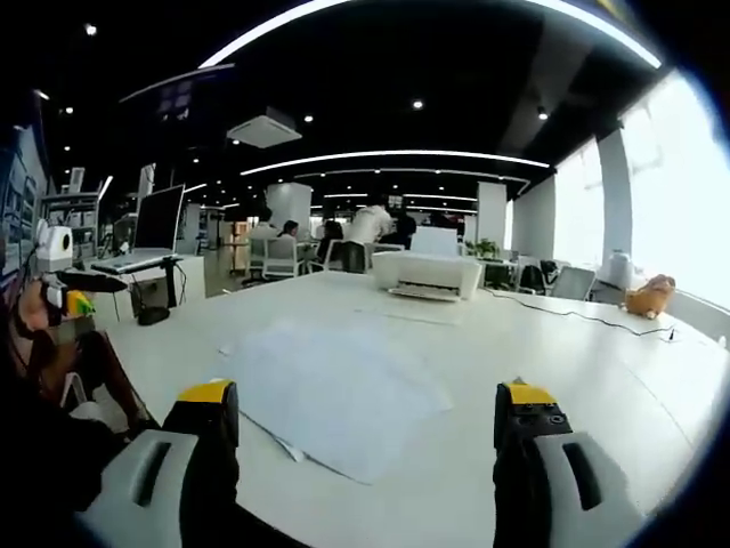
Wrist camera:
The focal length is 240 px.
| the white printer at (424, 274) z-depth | 910 mm |
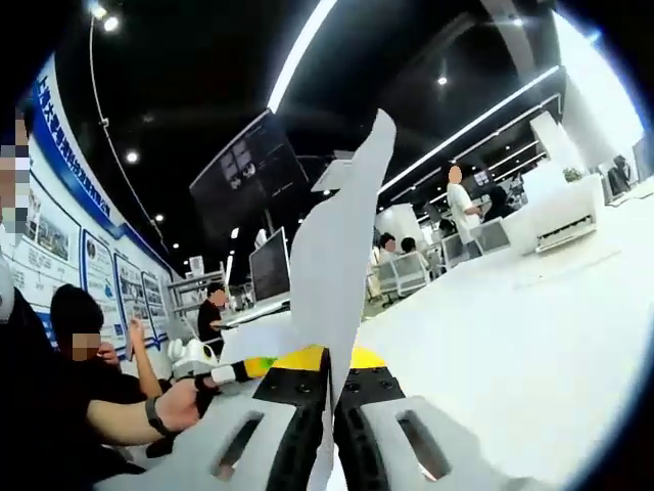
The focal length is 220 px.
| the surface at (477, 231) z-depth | 1807 mm |
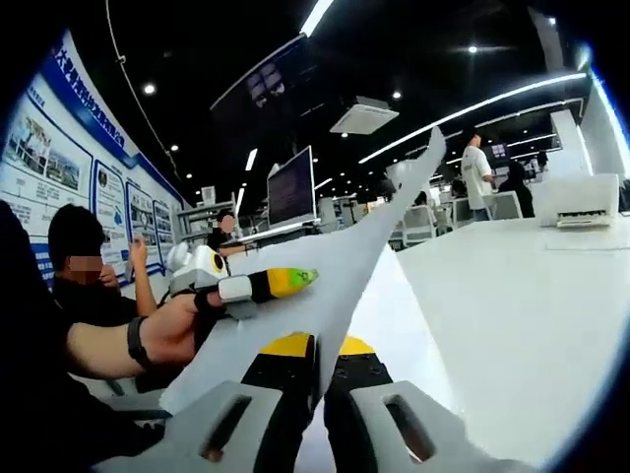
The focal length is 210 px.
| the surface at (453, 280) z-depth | 280 mm |
